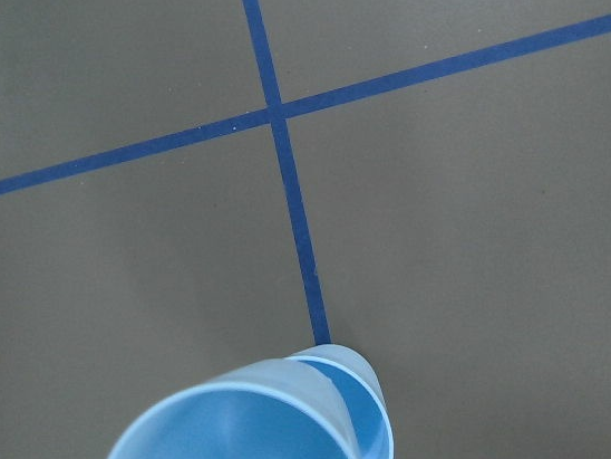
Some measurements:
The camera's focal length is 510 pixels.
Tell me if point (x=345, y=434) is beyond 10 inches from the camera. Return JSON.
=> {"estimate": false}
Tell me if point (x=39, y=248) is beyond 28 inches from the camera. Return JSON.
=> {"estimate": false}
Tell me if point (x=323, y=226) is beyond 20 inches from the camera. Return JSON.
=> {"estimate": false}
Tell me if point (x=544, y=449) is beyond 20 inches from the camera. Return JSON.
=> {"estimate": false}
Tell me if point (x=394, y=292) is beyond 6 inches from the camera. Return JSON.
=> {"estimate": true}
